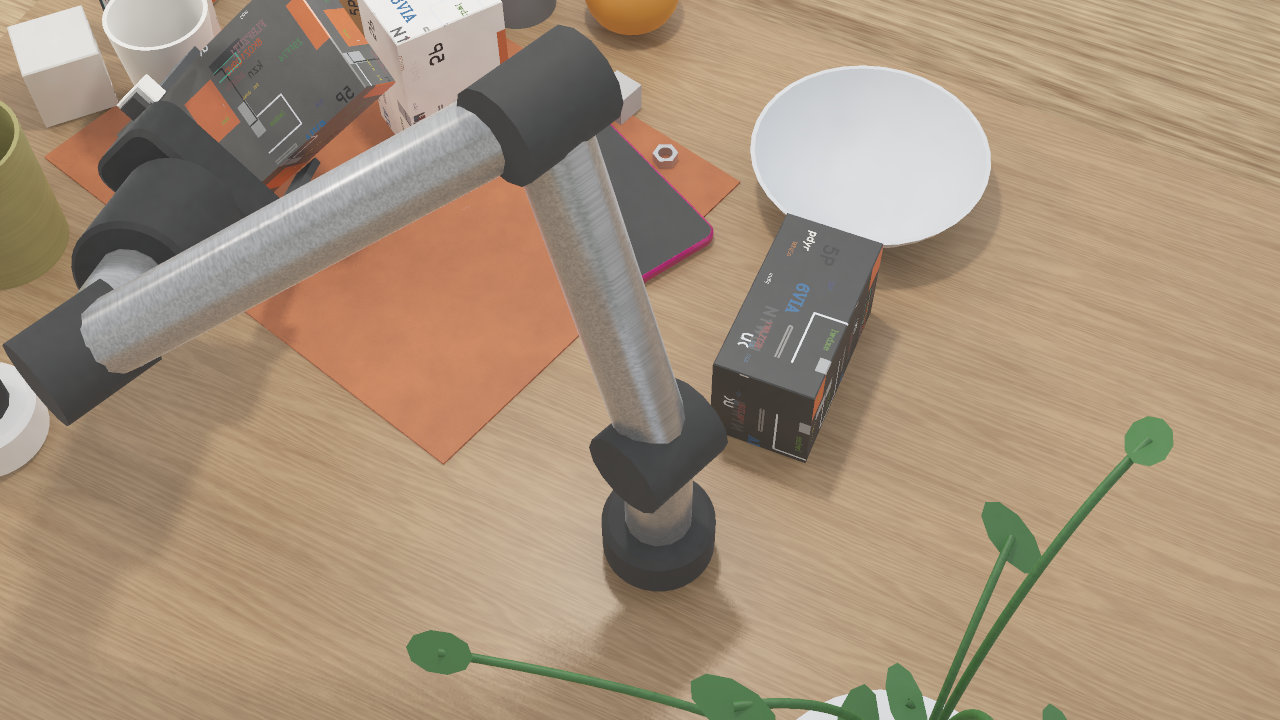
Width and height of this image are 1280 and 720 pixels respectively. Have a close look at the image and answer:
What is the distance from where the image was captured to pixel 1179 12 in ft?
7.07

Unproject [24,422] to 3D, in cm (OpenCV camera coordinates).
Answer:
(-38.5, 3.9, 98.0)

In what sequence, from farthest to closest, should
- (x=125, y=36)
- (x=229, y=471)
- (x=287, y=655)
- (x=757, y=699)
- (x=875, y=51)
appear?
(x=875, y=51)
(x=125, y=36)
(x=229, y=471)
(x=287, y=655)
(x=757, y=699)

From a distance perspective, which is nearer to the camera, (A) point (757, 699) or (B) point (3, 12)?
(A) point (757, 699)

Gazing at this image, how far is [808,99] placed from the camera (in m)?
1.14

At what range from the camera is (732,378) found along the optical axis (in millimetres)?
952

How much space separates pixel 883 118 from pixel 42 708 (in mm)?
688

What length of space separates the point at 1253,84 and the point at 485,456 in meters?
1.47

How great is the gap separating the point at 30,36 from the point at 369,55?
0.31 meters

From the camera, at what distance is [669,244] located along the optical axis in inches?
42.68

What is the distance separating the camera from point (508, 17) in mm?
1210

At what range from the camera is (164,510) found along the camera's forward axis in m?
0.98

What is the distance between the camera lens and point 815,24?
7.045 ft

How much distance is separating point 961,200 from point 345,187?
1.664ft

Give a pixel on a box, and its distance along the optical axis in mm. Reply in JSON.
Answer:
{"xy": [432, 51], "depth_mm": 1054}

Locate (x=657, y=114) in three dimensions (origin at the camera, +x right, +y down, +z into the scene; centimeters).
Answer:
(1.3, -18.3, 116.7)

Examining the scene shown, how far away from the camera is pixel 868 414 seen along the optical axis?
1.02 m

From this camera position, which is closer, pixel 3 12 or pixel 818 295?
pixel 818 295
